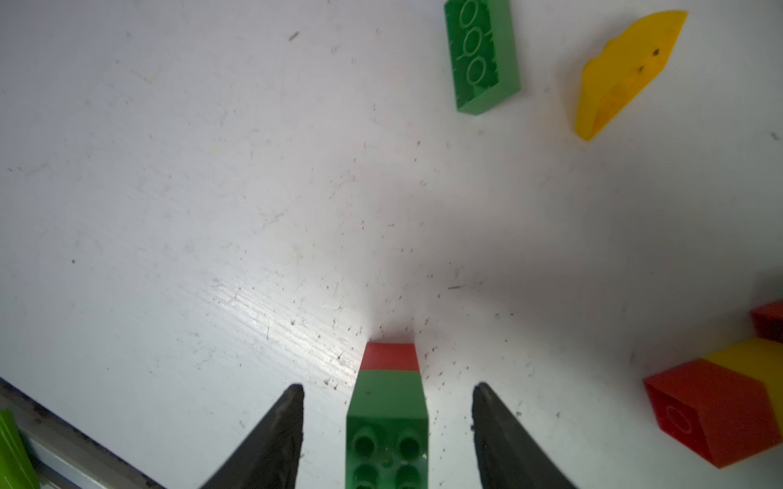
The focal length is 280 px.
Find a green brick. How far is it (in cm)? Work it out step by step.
Pixel: (482, 48)
Edge pixels: (451, 58), (515, 50)
Size in pixels = √((515 − 451)² + (58 − 50)²) = 64 px
True size ≈ 3.7 cm
Depth = focal length × true size / size in pixels = 280 × 3.7 / 64 = 16.2 cm
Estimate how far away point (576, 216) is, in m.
0.179
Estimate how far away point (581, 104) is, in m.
0.159
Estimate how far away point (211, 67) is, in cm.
18.3
